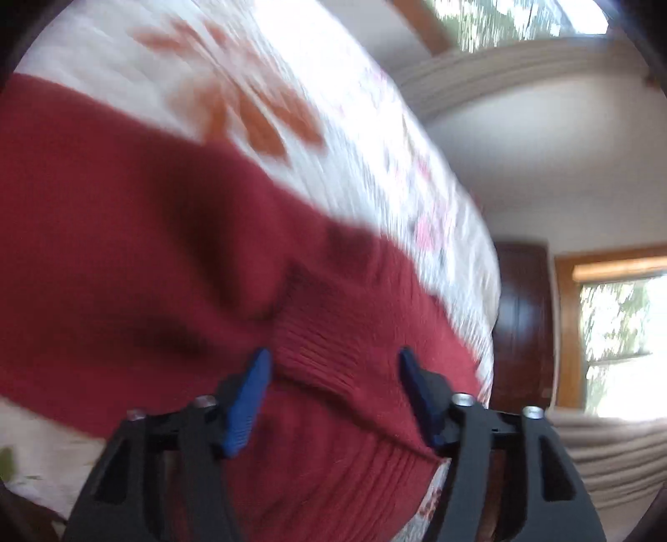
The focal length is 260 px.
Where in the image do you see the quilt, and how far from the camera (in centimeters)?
[333,103], 58.8 centimeters

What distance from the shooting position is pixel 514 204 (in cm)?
165.2

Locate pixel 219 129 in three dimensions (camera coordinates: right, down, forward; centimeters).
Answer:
(-7.7, -10.5, 14.0)

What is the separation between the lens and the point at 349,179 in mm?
246

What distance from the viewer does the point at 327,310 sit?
0.626ft

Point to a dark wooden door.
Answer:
[521, 317]

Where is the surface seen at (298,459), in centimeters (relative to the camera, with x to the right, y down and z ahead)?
(-2.5, 12.7, 15.2)

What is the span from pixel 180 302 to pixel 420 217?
78.9cm

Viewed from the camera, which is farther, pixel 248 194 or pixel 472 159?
pixel 472 159

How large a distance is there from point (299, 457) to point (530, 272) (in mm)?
1665

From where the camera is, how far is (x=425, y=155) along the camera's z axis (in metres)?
0.924

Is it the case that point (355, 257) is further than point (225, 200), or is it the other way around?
point (355, 257)

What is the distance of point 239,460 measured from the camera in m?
0.128

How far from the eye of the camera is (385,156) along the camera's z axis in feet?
2.357

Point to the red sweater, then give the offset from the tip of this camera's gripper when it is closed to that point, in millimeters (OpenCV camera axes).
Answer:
[145,249], offset (-102, -53, -19)

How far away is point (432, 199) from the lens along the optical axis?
2.889 ft

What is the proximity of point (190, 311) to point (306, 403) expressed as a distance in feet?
0.326

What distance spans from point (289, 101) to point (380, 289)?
195 millimetres

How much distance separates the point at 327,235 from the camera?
0.209 m

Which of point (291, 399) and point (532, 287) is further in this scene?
point (532, 287)
